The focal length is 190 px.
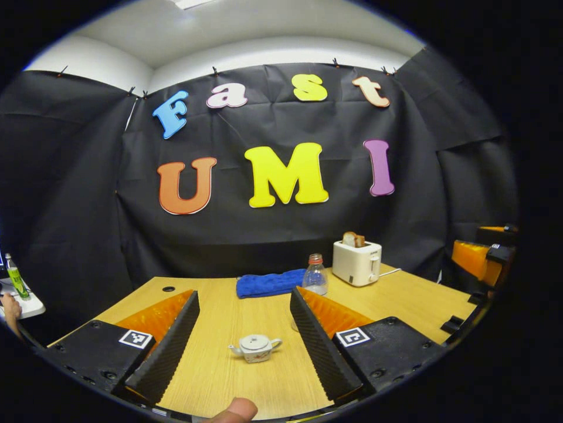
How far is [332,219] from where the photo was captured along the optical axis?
0.790 metres

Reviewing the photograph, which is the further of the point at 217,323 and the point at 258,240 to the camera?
the point at 258,240

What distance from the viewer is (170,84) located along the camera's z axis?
882 millimetres

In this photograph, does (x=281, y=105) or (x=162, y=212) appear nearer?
(x=162, y=212)

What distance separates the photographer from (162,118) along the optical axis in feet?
2.666

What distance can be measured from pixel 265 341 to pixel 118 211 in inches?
37.80

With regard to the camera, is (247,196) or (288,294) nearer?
(288,294)

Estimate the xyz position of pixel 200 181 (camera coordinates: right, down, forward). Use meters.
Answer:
(-0.366, -0.158, 0.794)

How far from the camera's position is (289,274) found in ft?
2.455

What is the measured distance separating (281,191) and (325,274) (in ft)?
1.626

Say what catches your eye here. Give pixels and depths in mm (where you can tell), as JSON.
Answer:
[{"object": "clear water bottle", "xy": [316, 276]}, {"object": "green bottle", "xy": [14, 276]}, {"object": "small white teapot", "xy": [255, 348], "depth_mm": 248}, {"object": "blue towel", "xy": [269, 284], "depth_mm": 657}, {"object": "wooden table", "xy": [219, 376]}, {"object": "white toaster", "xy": [356, 264], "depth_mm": 599}]

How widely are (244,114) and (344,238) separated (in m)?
0.806

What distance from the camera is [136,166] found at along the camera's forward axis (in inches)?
29.45

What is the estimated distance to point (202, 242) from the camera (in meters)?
0.754

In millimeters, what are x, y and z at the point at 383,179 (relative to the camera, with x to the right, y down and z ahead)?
(485, -167, 781)

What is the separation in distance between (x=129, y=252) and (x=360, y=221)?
3.738 ft

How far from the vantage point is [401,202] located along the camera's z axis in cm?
79.1

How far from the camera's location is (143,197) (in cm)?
73.5
